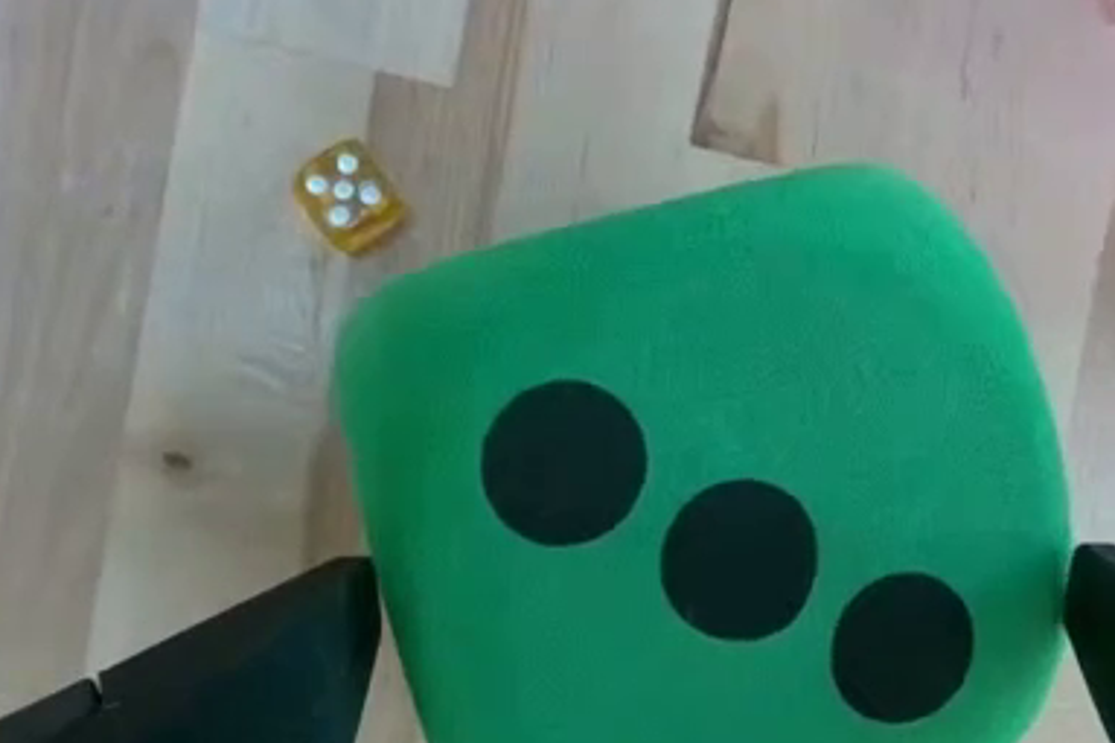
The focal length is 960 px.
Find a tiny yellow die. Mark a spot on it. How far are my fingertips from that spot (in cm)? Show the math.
Where the fingertips would meet: at (750, 607), depth ≈ 10.9 cm
Tiny yellow die: at (344, 193), depth ≈ 15.5 cm
Ahead = object depth − fingertip depth = 15.5 − 10.9 = 4.6 cm
Right of the fingertips ≈ -6.1 cm
Down from the fingertips ≈ -5.9 cm
Distance = √(ahead² + right² + down²) = √(4.6² + (-6.1)² + (-5.9)²) = 9.7 cm
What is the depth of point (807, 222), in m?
0.102
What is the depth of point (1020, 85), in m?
0.187
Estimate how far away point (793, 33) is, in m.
0.178
